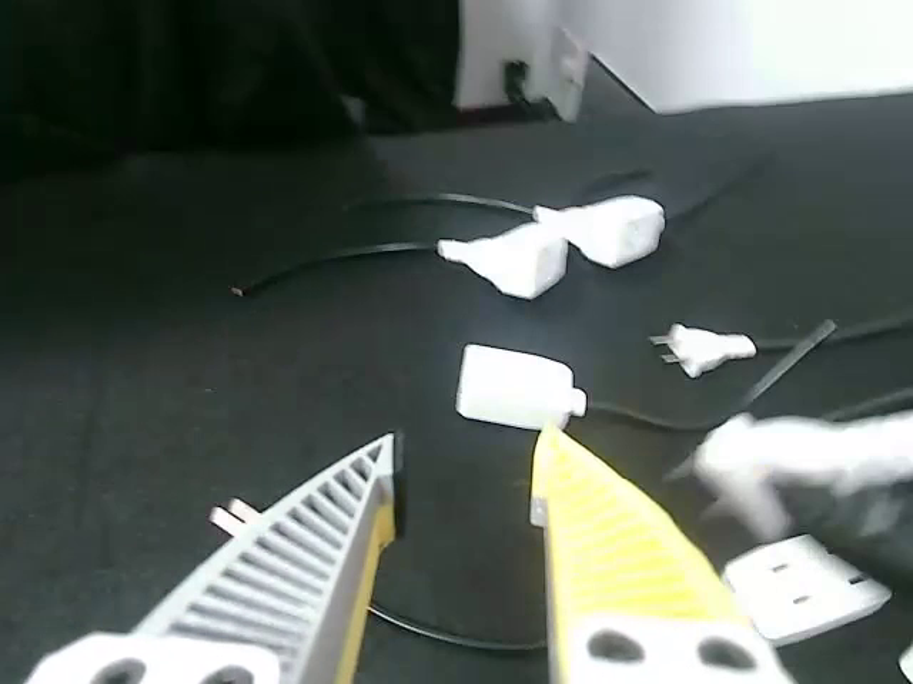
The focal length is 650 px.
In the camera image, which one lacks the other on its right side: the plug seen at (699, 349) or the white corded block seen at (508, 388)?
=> The plug
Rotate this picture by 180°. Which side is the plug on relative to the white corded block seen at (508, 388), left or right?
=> Left
